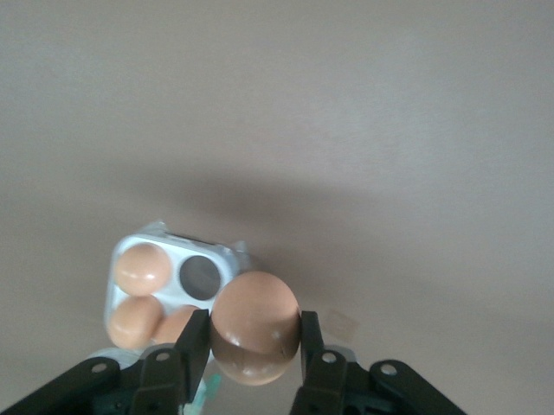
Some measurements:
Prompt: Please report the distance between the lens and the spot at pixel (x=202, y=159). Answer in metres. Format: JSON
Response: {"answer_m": 0.296}

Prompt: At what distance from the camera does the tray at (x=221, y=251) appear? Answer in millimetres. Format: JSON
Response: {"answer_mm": 290}

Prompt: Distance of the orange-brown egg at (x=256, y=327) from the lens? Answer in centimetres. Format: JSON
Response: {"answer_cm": 14.2}

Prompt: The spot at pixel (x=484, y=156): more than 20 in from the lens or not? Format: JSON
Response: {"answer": false}

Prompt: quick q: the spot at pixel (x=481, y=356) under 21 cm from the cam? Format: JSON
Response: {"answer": false}

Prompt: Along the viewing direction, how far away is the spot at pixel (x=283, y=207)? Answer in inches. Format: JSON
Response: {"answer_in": 11.5}

